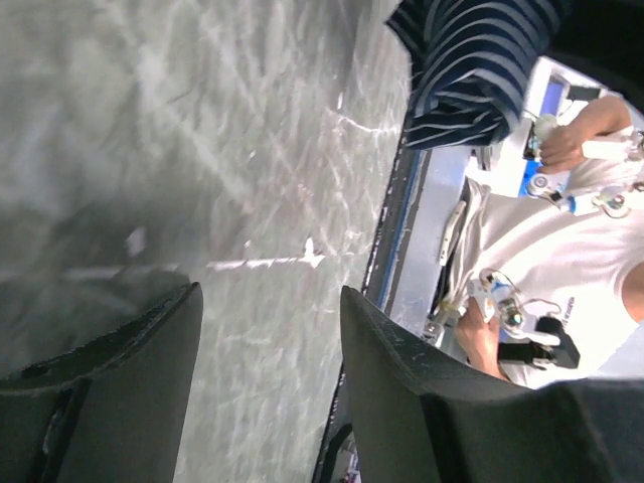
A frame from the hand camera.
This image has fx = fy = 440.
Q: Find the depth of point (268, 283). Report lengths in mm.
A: 202
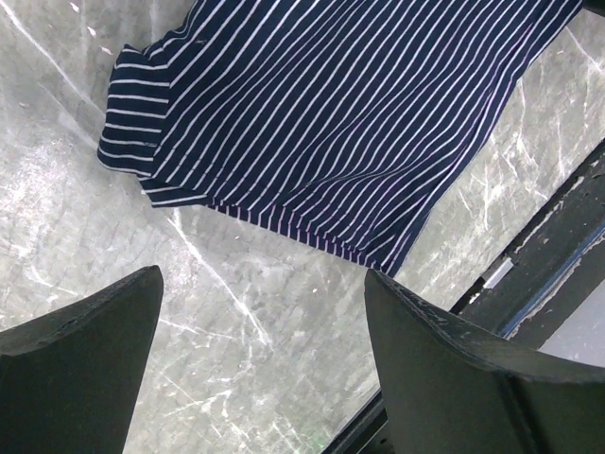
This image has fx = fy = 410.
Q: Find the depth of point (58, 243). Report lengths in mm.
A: 198
